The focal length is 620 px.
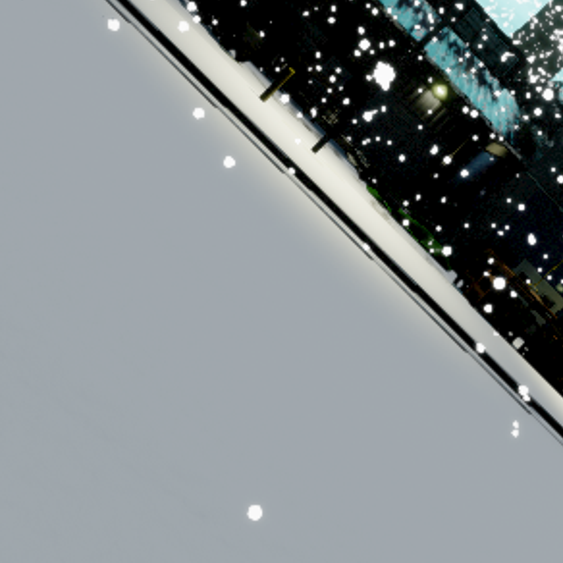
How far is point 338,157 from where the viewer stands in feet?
79.1

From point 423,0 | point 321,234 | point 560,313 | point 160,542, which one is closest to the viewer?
point 160,542

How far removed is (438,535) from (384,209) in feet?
59.7

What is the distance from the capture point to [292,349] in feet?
19.6

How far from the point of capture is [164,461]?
3.49 meters

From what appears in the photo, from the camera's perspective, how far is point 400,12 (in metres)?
25.2

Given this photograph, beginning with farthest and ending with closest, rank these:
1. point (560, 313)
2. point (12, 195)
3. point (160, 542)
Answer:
point (560, 313) → point (12, 195) → point (160, 542)

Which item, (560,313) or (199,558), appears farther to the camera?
(560,313)

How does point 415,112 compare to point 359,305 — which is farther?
point 415,112

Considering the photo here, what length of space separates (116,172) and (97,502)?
3.57 metres

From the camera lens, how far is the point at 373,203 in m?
21.1

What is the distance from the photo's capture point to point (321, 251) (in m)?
10.0

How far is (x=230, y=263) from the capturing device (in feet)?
21.0

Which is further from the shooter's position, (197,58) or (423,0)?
(423,0)

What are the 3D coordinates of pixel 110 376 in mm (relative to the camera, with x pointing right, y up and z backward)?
(-928, -500, -3642)

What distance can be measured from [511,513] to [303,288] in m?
3.65

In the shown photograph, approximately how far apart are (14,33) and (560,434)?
14.1 metres

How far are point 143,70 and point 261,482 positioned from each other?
760 centimetres

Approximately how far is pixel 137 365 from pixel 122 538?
1168 millimetres

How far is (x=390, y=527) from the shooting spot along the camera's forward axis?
4924 mm

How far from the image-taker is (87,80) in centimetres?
718

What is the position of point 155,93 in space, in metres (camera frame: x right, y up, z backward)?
(-1.88, 2.87, -9.19)

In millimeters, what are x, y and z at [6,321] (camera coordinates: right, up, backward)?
(-1375, -172, -3331)
